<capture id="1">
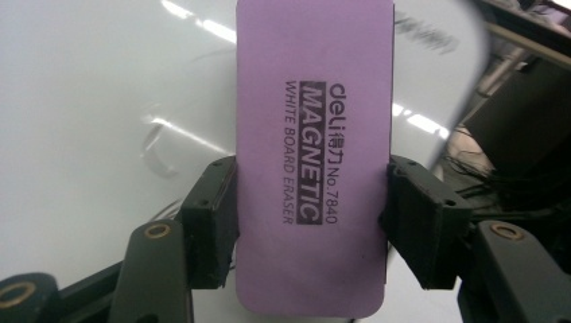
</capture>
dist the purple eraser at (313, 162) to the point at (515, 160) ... 1688 mm
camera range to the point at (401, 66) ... 119 mm
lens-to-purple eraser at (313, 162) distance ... 94 mm
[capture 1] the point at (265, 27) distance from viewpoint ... 91 mm
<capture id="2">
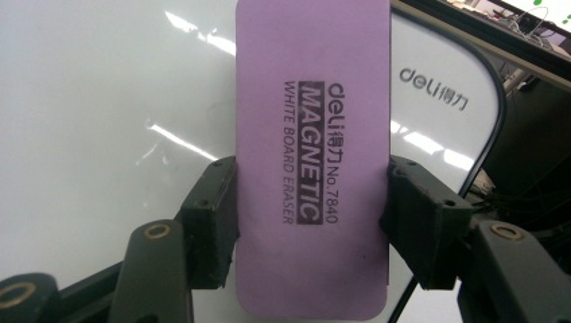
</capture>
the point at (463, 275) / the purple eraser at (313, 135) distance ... 55 mm
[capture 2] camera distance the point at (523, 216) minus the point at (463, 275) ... 1230 mm
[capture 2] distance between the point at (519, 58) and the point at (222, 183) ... 1264 mm
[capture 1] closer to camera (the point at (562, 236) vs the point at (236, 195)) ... the point at (236, 195)
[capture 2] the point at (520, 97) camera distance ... 1446 mm
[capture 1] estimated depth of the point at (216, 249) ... 72 mm
